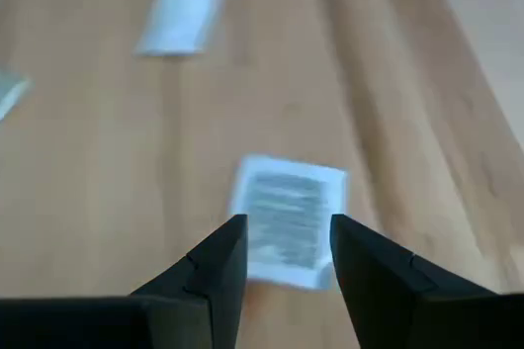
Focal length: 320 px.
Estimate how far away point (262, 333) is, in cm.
12.7
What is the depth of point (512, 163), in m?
0.164
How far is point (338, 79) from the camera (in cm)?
18.1
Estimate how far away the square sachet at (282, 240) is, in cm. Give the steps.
Physical size ≈ 5.8 cm
Opposite edges: (275, 283), (295, 161)
Size in pixels = √((295 − 275)² + (283 − 161)²) = 124 px
Distance from the camera = focal length × physical size / size in pixels = 320 × 5.8 / 124 = 15.0 cm
